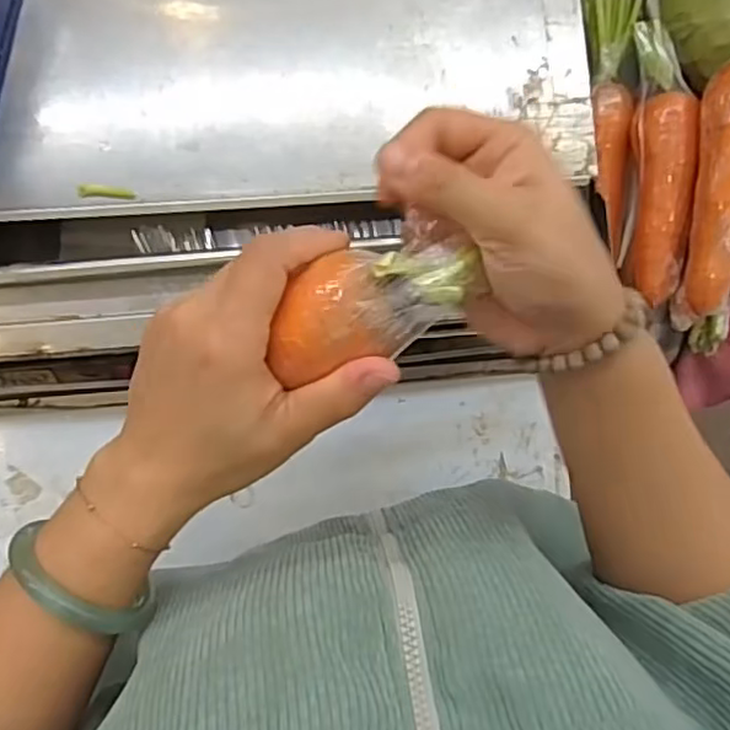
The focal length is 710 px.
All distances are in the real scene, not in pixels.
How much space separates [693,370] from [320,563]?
0.39m

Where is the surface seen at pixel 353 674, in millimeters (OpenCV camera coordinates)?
(-3, 111, 254)

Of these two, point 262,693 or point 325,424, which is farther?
point 325,424

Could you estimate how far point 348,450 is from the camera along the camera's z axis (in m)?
0.49

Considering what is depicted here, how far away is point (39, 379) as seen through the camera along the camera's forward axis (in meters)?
0.47

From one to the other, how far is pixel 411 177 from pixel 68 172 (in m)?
0.27

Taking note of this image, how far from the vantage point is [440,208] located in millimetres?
271

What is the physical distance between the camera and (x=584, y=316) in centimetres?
27.6

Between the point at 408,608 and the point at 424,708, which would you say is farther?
the point at 408,608

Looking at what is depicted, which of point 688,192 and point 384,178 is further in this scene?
point 688,192

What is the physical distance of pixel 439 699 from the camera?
0.829ft

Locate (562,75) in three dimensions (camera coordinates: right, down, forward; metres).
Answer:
(0.135, -0.195, 0.472)

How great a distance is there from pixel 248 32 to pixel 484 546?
35.6 centimetres

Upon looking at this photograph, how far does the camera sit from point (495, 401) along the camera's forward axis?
497 millimetres

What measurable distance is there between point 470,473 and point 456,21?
307 mm

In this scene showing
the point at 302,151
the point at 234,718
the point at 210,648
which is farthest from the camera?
the point at 302,151

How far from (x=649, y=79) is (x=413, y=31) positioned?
0.559 ft

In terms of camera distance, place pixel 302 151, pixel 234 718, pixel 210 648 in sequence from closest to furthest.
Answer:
pixel 234 718 < pixel 210 648 < pixel 302 151

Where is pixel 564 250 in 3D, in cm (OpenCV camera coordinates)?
(7.5, -4.3, 26.1)

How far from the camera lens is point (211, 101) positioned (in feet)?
1.51

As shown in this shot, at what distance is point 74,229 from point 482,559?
1.339ft

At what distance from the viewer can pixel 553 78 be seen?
471mm

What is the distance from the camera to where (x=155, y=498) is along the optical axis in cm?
29.4
